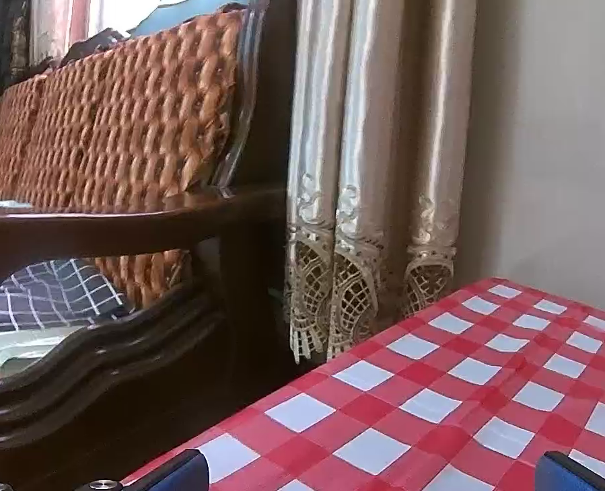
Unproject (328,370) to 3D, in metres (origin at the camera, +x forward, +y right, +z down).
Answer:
(0.352, 0.018, 0.089)

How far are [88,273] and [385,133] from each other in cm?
57.7

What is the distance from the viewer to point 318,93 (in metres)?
0.570

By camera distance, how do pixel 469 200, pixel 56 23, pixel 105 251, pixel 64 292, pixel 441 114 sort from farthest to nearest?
1. pixel 56 23
2. pixel 64 292
3. pixel 469 200
4. pixel 441 114
5. pixel 105 251

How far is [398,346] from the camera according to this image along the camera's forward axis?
388mm

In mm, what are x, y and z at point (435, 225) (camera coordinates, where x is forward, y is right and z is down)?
(585, 156, -26)

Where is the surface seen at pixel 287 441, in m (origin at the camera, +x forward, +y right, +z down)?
(0.270, -0.010, 0.110)

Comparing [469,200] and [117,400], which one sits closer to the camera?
[117,400]

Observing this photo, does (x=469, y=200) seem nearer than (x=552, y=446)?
No

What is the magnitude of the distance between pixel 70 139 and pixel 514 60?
943mm

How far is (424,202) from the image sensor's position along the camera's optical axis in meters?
0.584

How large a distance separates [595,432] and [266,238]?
49.3 centimetres

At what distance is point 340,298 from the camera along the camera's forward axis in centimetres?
58.3

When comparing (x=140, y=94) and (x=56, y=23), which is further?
(x=56, y=23)

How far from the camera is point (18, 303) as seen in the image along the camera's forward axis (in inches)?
27.54

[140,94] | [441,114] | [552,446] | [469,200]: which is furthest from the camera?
[140,94]

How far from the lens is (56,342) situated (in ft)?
1.940

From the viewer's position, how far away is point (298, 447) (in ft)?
0.866

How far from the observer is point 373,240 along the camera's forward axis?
567mm

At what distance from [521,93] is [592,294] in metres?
0.262

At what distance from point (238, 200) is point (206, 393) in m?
0.268

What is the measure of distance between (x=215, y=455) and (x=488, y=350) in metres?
0.240

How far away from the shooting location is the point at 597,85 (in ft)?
1.613
